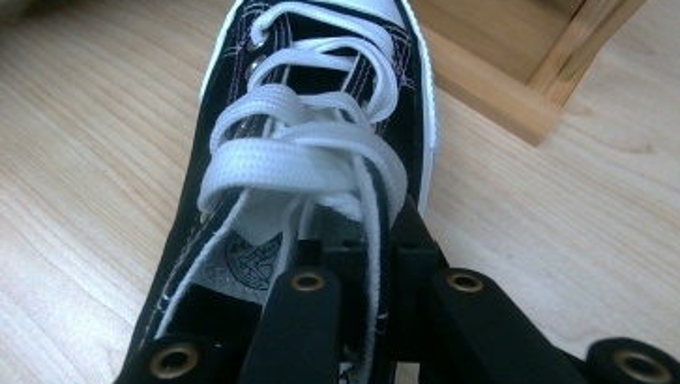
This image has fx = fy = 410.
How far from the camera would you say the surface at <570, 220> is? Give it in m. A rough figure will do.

0.19 metres

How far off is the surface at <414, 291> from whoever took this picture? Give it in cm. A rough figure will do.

8 centimetres

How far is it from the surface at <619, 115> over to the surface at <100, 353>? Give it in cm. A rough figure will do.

26 centimetres

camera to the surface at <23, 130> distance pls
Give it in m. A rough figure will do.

0.19 metres

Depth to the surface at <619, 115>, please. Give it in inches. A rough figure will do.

8 inches

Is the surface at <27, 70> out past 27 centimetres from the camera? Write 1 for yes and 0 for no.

0

